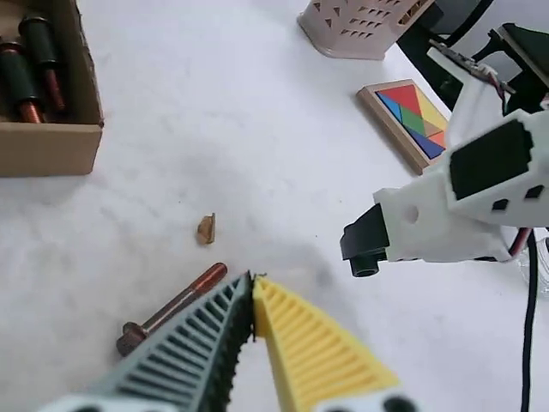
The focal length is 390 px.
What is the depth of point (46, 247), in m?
0.213
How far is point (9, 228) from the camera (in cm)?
20.9
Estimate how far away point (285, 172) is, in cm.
34.8
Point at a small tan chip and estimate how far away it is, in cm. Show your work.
Position in the image: (207, 228)
Edge pixels: (205, 215), (205, 245)
Apparent span = 245 - 215 = 30 px
Physical span: about 2.0 cm
Distance = focal length * physical span / apparent span = 390 * 2.0 / 30 = 26.0 cm
